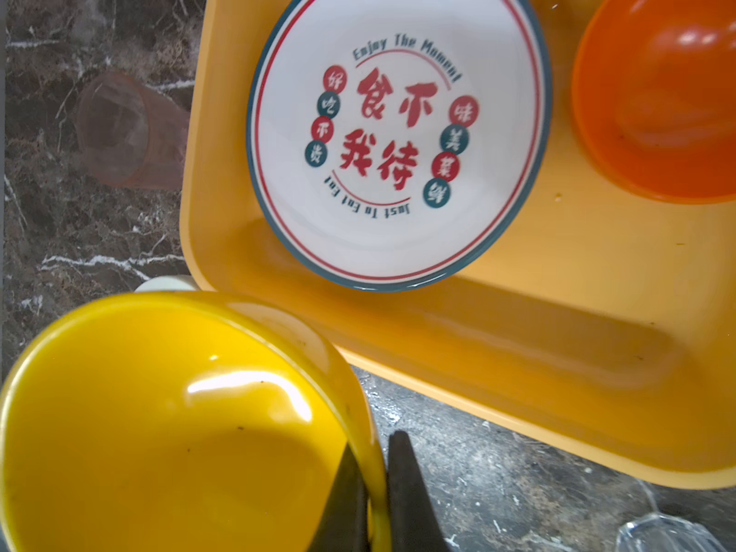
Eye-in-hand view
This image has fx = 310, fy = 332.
How far apart, point to point, are the point at (646, 127) and the point at (581, 273)? I need it in inches. Leave out the unit. 3.4
From the point at (627, 370), how far is the point at (491, 285)? I need it in inches. Leave out the unit. 3.9
distance camera the point at (417, 424)
I need it in inches. Leave out the unit. 10.1
Depth estimate for the point at (581, 273), please. I need it in inches. Leave out the unit. 8.0
